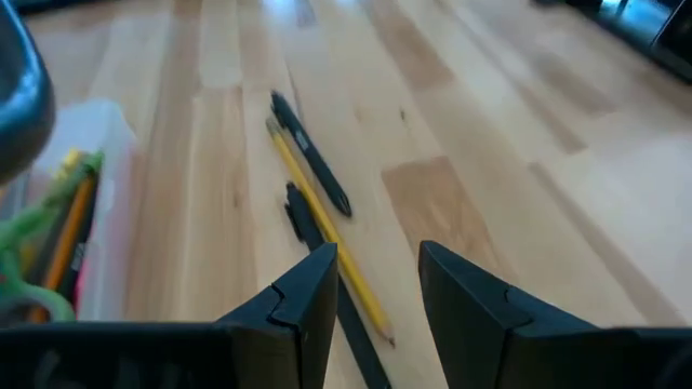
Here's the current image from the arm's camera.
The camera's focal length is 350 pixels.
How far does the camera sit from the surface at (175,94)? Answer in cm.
32.8
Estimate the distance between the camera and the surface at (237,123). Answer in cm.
28.8
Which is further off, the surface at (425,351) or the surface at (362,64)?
surface at (362,64)
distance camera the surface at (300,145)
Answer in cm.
25.6
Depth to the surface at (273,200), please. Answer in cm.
23.3
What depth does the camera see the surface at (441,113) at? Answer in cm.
26.6
